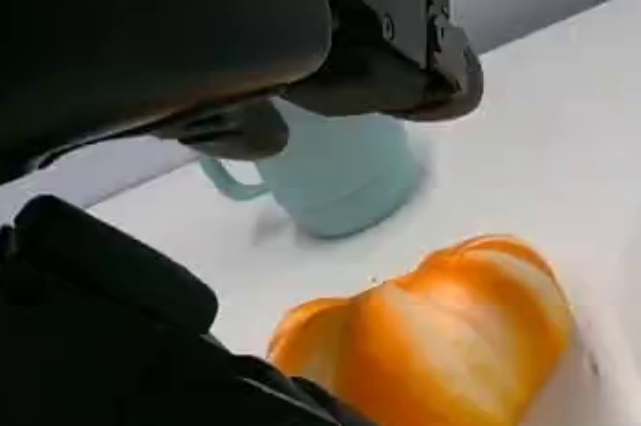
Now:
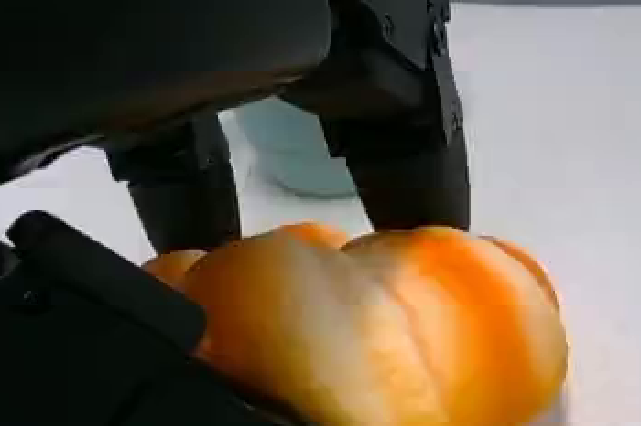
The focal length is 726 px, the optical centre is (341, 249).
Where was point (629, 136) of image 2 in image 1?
[546, 109]
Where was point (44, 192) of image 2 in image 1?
hidden
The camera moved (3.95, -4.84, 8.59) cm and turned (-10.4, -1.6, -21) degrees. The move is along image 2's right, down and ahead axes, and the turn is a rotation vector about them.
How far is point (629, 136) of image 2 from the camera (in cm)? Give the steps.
Same point in image 1: (546, 109)
Lens distortion: small
Corrected for the turn = (546, 109) rotated by (10.4, 1.6, 21) degrees = (640, 60)
Disparity in y = 60 - 136 = -76 px
Pixels from centre = 60 - 249 = -189 px
Depth = (focal length * move down - pixels from centre * move ahead) / disparity = (726 * (-4.84) - (-189) * 8.59) / (-76) = (-3513.84 - (-1623.51)) / (-76) = -1890.33 / (-76) = 24.9 cm
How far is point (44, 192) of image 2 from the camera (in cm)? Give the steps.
Same point in image 1: hidden, so can't triangulate
Estimated depth: about 29.5 cm
